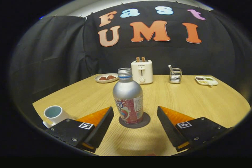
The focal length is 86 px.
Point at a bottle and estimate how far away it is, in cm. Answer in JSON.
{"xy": [128, 97], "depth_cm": 18.6}
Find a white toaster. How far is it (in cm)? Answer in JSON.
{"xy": [141, 71], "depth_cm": 57.4}
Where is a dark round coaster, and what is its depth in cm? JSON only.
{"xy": [146, 120], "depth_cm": 25.0}
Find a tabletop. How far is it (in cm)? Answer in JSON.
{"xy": [199, 104], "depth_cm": 27.6}
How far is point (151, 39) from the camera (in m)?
0.767
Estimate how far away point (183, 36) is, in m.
0.642
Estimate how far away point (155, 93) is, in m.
0.448
